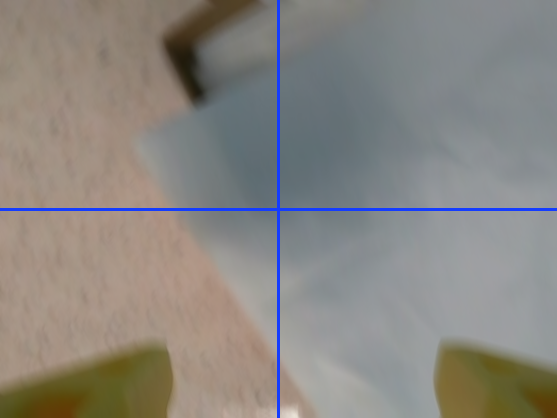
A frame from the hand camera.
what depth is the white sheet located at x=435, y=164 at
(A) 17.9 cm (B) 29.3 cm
(A)

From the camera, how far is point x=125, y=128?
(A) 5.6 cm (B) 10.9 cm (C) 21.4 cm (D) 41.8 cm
(C)

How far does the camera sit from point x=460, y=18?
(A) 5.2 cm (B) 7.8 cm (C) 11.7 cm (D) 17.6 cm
(D)

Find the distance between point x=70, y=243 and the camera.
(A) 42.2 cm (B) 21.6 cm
(B)

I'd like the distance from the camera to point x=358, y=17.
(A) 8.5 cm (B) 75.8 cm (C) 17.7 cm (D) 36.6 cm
(C)

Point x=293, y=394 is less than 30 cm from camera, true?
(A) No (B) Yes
(B)

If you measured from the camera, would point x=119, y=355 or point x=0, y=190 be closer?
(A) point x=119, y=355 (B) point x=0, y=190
(A)

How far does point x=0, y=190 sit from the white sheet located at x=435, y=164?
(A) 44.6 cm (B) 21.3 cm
(B)

